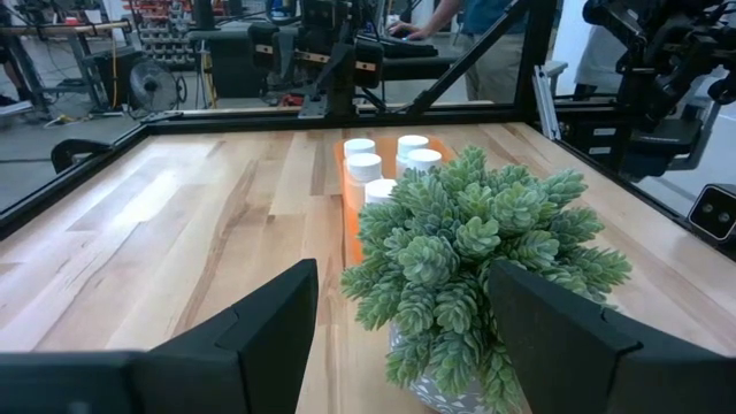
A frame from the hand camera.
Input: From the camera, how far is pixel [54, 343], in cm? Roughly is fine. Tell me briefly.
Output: 24 centimeters from the camera.
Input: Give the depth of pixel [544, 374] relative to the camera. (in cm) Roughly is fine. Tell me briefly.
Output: Close to 8 centimeters.
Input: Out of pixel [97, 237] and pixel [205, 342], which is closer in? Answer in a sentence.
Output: It looks like pixel [205, 342] is nearer.
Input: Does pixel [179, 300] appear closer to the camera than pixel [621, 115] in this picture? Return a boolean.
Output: True
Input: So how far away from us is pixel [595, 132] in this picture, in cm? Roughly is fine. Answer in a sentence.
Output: The camera is 74 centimeters from pixel [595, 132].
